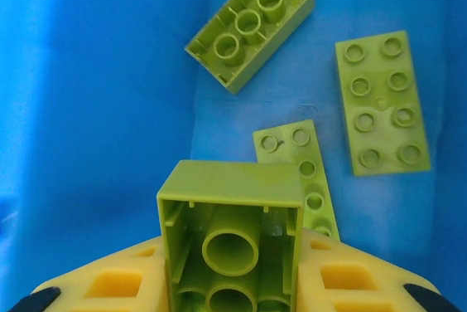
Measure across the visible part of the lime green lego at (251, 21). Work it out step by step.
Actual size ≈ 3.5 cm
Edge pixels: (227, 0), (278, 46)
Apparent size = √((278 − 227)² + (46 − 0)²) = 69 px
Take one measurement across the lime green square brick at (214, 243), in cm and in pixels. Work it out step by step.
Actual size ≈ 2.9 cm
Edge pixels: (164, 243), (300, 243)
Apparent size = 300 − 164 = 136 px
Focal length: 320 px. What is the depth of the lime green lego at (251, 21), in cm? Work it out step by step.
Depth = focal length × actual size / apparent size = 320 × 3.5 / 69 = 16.2 cm
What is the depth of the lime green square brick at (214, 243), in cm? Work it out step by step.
Depth = focal length × actual size / apparent size = 320 × 2.9 / 136 = 6.8 cm
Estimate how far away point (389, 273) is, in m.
0.066
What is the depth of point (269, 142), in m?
0.164
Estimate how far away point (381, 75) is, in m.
0.145
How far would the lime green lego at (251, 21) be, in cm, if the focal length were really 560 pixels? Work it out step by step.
Depth = focal length × actual size / apparent size = 560 × 3.5 / 69 = 28.4 cm
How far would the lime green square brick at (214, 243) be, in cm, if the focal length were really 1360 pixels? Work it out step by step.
Depth = focal length × actual size / apparent size = 1360 × 2.9 / 136 = 29.0 cm
